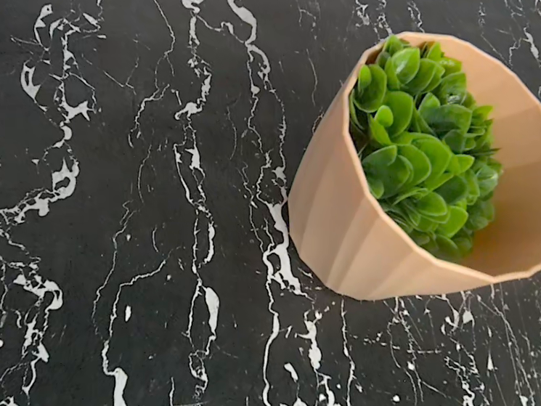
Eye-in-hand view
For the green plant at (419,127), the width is ten centimetres.
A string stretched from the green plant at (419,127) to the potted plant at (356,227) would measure six centimetres.
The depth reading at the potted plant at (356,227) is twenty-five centimetres.
